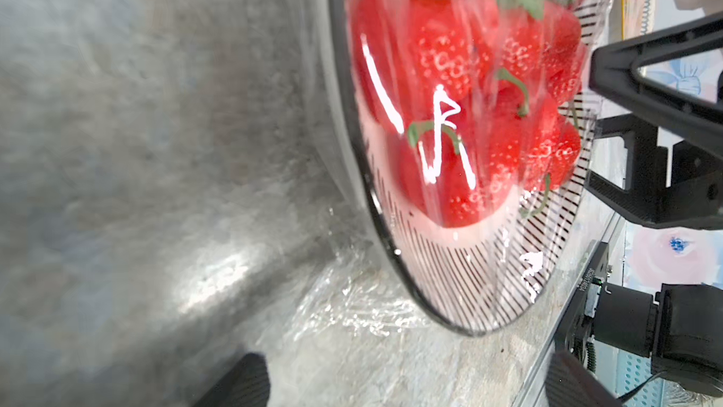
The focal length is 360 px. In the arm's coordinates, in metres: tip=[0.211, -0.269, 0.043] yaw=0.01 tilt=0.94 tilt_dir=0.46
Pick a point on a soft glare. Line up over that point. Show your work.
Soft glare: pixel (216, 275)
Going straight down, the gripper lands at: (334, 323)
Offset right in the image ≈ -0.035 m
Offset up in the image ≈ 0.026 m
Image right, in the arm's axes = (cos(yaw), sin(yaw)) = (cos(0.01), sin(0.01)) = (1.000, 0.010)
Image up, in the arm's axes = (-sin(yaw), cos(yaw)) = (-0.010, 1.000)
Move = offset right × image right + offset up × image up = -0.035 × (1.000, 0.010) + 0.026 × (-0.010, 1.000) = (-0.035, 0.026) m
New position = tip + move = (0.211, -0.269) + (-0.035, 0.026) = (0.176, -0.243) m
Distance to move = √((-0.035)² + 0.026²) = 0.044 m
Lined up to begin with (within 0.02 m)? 0.044 ≥ 0.02, so no
